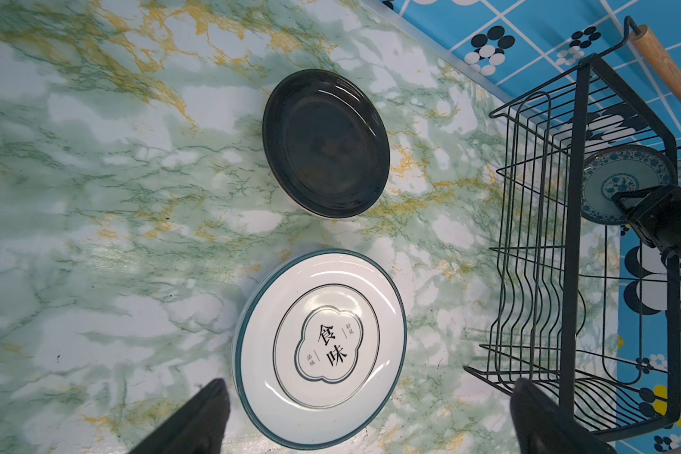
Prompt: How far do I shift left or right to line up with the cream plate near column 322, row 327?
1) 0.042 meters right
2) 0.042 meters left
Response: 2)

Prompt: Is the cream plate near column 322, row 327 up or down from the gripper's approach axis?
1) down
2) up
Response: 1)

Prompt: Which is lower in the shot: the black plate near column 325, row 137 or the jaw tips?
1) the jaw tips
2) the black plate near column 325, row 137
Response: 1)

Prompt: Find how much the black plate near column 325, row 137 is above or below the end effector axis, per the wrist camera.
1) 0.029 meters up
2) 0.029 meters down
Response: 1)

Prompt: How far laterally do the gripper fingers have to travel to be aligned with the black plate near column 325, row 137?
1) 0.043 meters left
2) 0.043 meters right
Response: 1)

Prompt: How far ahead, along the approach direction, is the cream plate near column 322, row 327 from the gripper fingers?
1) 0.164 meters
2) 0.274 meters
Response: 1)

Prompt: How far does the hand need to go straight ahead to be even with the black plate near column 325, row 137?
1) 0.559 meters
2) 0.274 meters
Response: 2)

